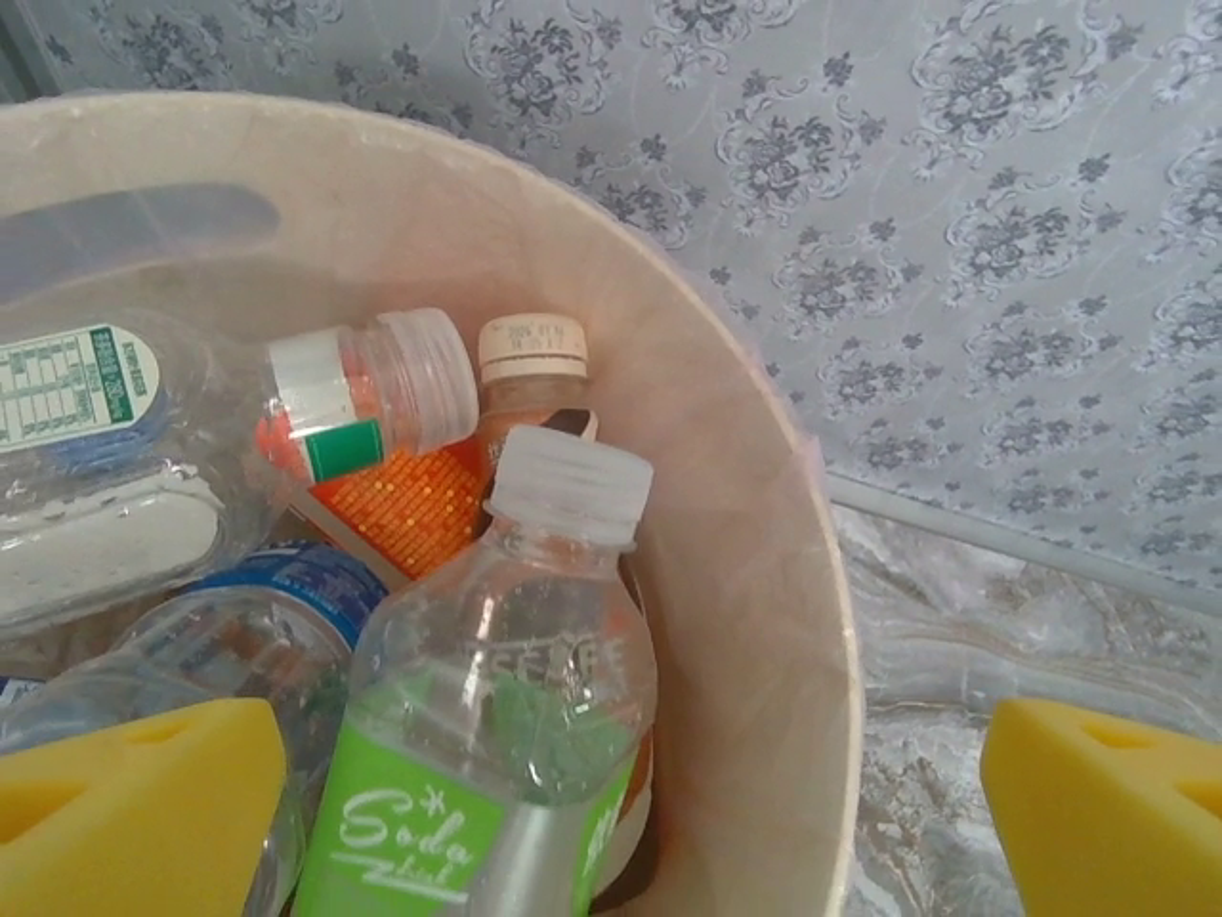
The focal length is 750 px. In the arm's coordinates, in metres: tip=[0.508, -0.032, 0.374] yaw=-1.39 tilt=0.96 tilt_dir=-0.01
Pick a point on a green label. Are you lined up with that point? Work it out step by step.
Green label: at (405, 835)
Going straight down, the gripper lands at: (553, 780)
Error right in the picture: about -0.027 m
Error up in the picture: about -0.010 m
Picture right, in the arm's axes = (cos(yaw), sin(yaw)) = (cos(-1.39), sin(-1.39)) = (0.180, -0.984)
Picture up, in the arm's axes = (-sin(yaw), cos(yaw)) = (0.984, 0.180)
Move = error right * picture right + error up * picture up = -0.027 * (0.180, -0.984) + (-0.010) * (0.984, 0.180) = (-0.015, 0.025) m
Target = tip + move = (0.508, -0.032) + (-0.015, 0.025) = (0.493, -0.007) m
Length of the move = sqrt((-0.015)^2 + 0.025^2) = 0.029 m
Lined up (within 0.02 m)? 0.029 >= 0.02, so no
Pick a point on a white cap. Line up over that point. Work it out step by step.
White cap: at (440, 373)
Going straight down, the gripper lands at: (553, 780)
Error right in the picture: about -0.032 m
Error up in the picture: about 0.110 m
Picture right, in the arm's axes = (cos(yaw), sin(yaw)) = (cos(-1.39), sin(-1.39)) = (0.180, -0.984)
Picture up, in the arm's axes = (-sin(yaw), cos(yaw)) = (0.984, 0.180)
Move = error right * picture right + error up * picture up = -0.032 * (0.180, -0.984) + 0.110 * (0.984, 0.180) = (0.102, 0.051) m
Target = tip + move = (0.508, -0.032) + (0.102, 0.051) = (0.610, 0.019) m
Length of the move = sqrt(0.102^2 + 0.051^2) = 0.114 m
Lined up already (within 0.02 m)? 0.114 >= 0.02, so no
